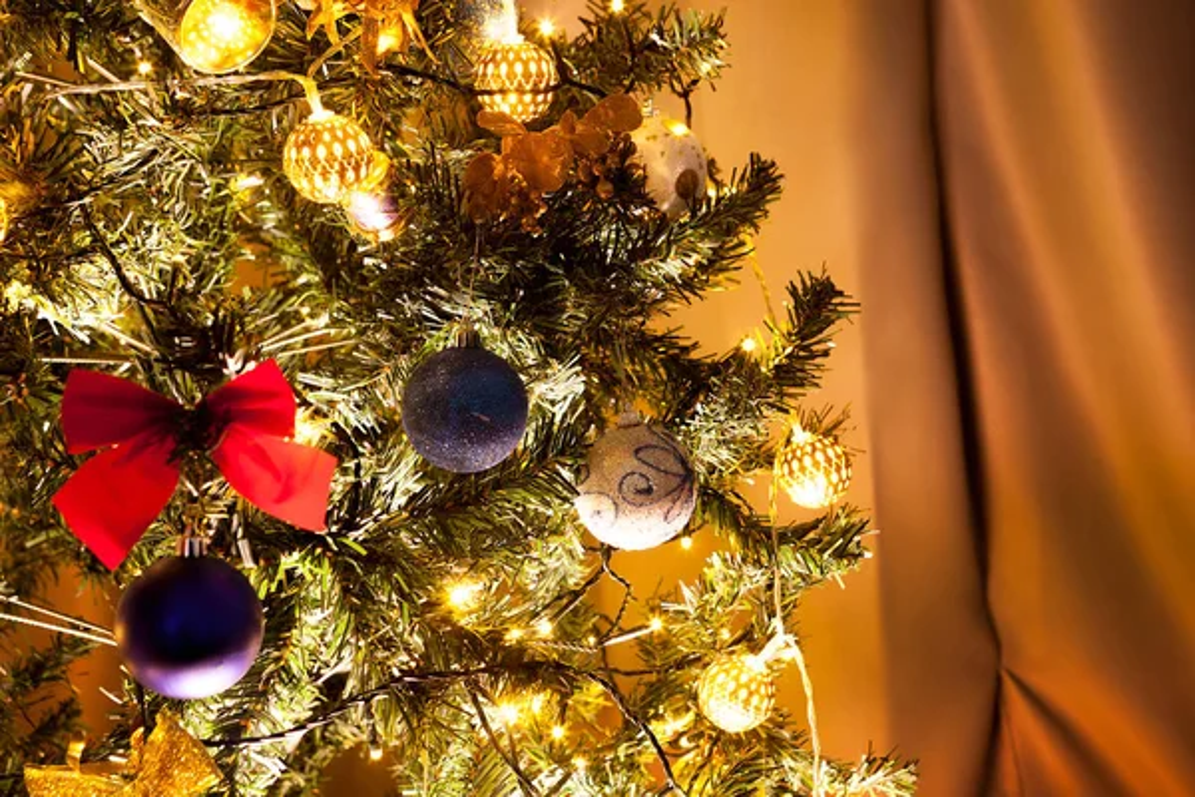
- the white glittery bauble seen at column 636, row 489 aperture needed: 5.4 centimeters.
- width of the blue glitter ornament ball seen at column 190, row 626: 5.8 centimeters.
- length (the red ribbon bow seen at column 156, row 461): 10.8 centimeters.
